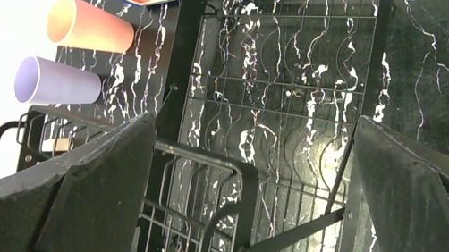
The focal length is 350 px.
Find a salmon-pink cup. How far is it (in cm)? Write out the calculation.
Position in the image: (79, 25)
Edges: (80, 47), (99, 8)
Span in pixels = sqrt((99 - 80)^2 + (47 - 8)^2) = 43 px
Real span ≈ 7.5 cm
Depth = focal length * real span / span in pixels = 350 * 7.5 / 43 = 61.0 cm
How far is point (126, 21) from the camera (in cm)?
66.3
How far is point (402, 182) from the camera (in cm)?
10.0
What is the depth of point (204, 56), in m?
0.560
